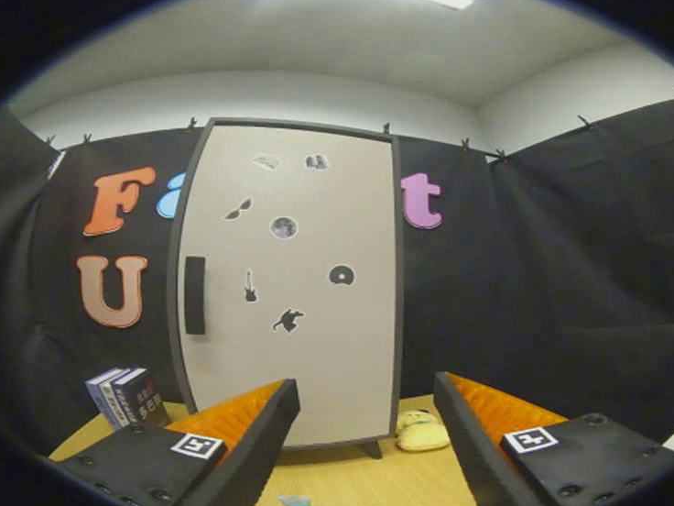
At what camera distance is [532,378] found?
966mm

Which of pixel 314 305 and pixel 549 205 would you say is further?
pixel 549 205

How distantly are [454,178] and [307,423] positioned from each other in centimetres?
130.8

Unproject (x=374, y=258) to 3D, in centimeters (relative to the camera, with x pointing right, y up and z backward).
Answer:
(6.7, -1.0, -54.5)

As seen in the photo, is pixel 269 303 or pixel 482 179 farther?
pixel 482 179

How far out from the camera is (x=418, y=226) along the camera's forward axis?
1212mm

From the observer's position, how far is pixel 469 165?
1361 millimetres

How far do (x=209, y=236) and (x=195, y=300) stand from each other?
122 mm

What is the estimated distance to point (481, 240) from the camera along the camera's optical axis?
1.25 m

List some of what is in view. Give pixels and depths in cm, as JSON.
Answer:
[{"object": "pale cabinet door", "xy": [311, 350], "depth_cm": 47.8}, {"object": "dark upright handle", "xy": [194, 295], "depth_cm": 43.1}]

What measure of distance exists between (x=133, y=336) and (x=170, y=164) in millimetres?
740

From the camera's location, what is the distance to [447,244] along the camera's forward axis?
48.00 inches

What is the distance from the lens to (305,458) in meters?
0.48

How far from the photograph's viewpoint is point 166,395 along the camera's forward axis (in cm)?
80.3

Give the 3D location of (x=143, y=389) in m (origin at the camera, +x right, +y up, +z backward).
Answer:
(-0.480, -0.354, -0.539)

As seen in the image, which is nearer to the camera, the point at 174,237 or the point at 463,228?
the point at 174,237

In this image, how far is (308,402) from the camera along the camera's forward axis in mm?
457

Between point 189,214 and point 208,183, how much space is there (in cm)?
7.2
